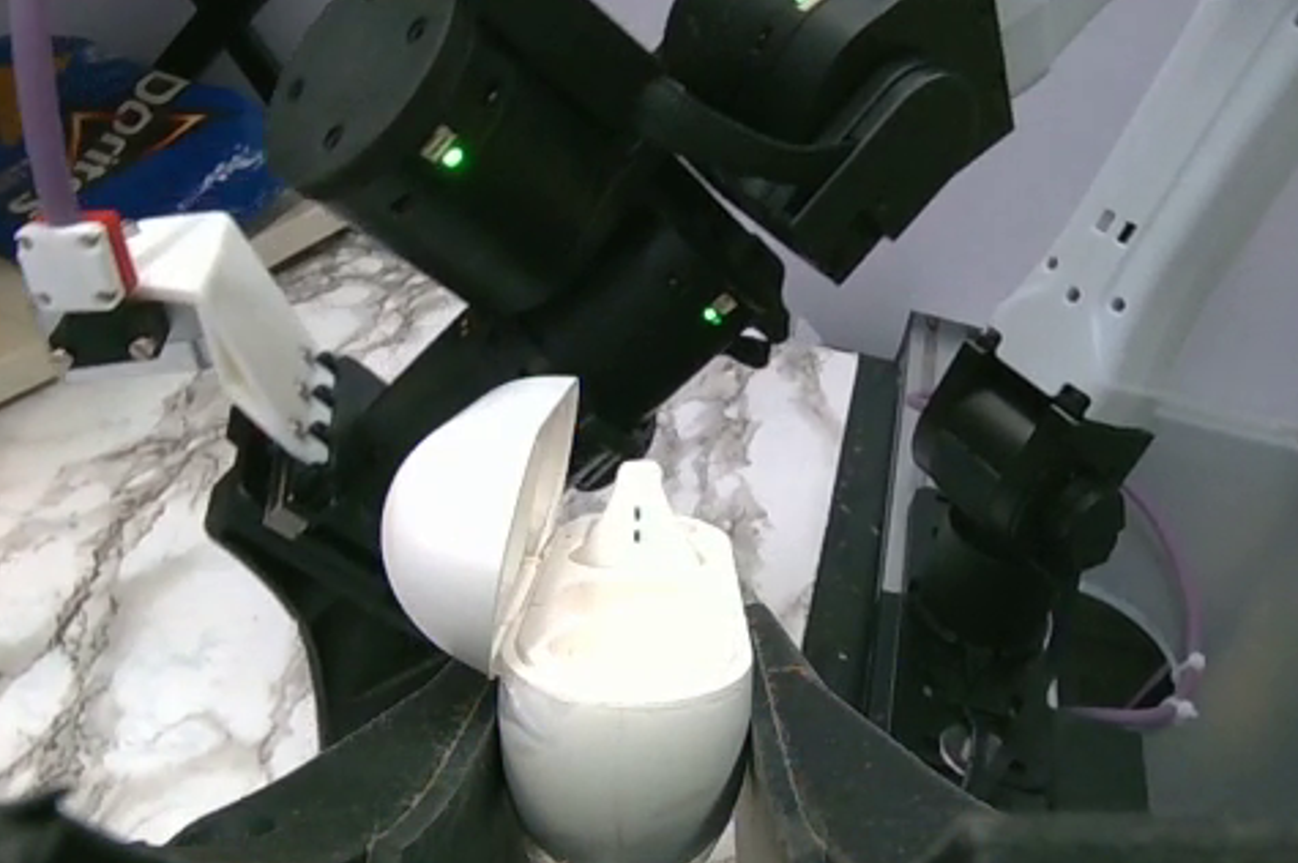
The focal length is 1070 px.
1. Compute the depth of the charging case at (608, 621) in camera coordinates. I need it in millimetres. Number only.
104
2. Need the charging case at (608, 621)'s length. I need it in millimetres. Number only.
53
